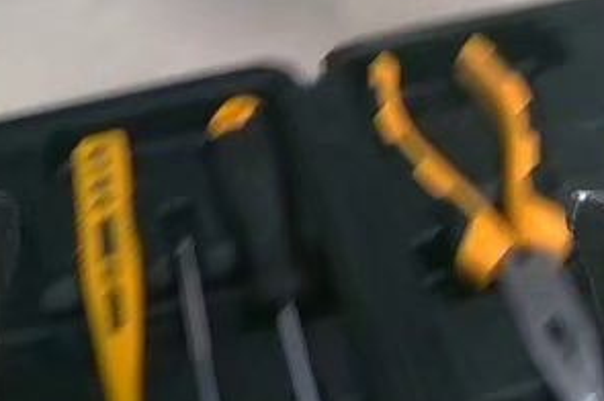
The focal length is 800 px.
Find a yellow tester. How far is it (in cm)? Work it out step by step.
Location: (109, 256)
Edge pixels: (87, 311), (145, 307)
Size in the image = √((145 - 87)² + (311 - 307)²) = 58 px
Physical size ≈ 1.8 cm
Depth = focal length × physical size / size in the image = 800 × 1.8 / 58 = 24.8 cm
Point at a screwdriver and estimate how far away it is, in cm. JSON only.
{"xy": [250, 189], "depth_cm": 25.9}
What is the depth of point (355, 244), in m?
0.24
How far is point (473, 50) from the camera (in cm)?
28.4
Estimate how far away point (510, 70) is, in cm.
28.4
